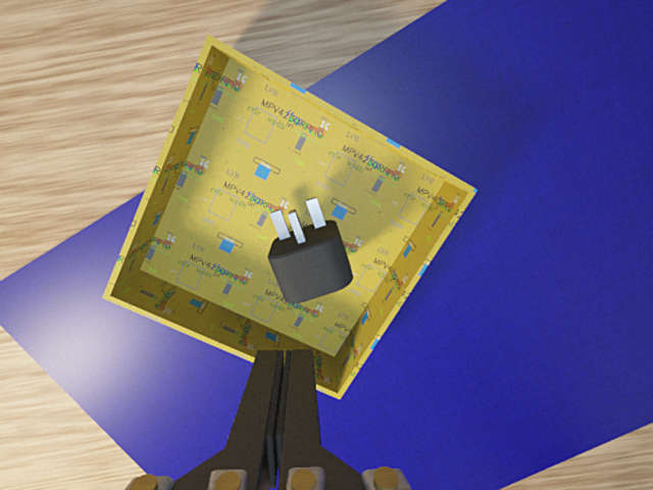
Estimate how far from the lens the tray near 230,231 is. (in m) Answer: 0.238 m from the camera.
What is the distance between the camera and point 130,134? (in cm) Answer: Somewhere near 22.3 cm.
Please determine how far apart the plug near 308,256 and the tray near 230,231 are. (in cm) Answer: It comes to 6.7 cm.
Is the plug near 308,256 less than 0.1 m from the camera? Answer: No.
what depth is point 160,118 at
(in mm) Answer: Maybe 221 mm.
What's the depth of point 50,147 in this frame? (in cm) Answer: Estimated at 22.4 cm.
